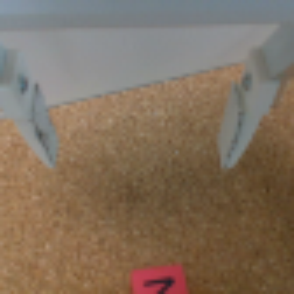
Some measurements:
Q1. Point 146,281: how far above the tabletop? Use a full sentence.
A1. Relative to the tabletop, the height of point 146,281 is 3.5 cm.

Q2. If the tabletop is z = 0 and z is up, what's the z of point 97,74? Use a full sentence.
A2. Point 97,74 is 2.5 cm above the tabletop.

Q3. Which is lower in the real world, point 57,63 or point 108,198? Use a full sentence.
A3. Of point 57,63 and point 108,198, point 108,198 is lower.

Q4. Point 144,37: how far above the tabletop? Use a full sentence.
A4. Measured up from the tabletop, point 144,37 is at 5.6 cm.

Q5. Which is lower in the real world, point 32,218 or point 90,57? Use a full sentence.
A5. Of point 32,218 and point 90,57, point 32,218 is lower.

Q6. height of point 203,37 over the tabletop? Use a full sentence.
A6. Relative to the tabletop, the height of point 203,37 is 4.4 cm.

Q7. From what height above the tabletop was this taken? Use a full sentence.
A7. The camera is 28.5 cm above the tabletop.

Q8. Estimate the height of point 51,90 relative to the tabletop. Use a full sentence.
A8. Relative to the tabletop, the height of point 51,90 is 1.7 cm.

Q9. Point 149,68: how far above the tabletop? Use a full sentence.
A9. Measured up from the tabletop, point 149,68 is at 1.9 cm.

